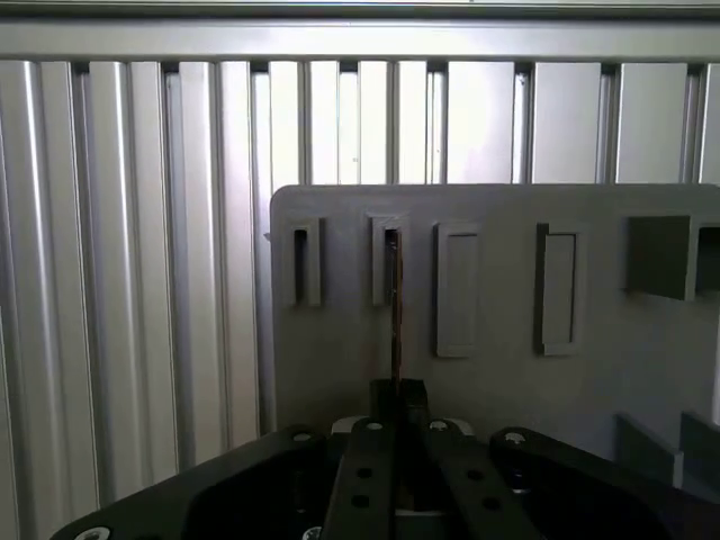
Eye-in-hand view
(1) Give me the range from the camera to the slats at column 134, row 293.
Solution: 20.7 cm
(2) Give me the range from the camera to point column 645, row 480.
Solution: 9.3 cm
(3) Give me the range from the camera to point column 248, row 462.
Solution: 10.0 cm
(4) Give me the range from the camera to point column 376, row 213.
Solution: 19.5 cm
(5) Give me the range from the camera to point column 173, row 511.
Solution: 8.3 cm
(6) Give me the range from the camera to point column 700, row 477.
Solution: 19.9 cm
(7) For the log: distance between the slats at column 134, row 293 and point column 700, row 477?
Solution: 27.3 cm
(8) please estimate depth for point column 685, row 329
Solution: 20.5 cm
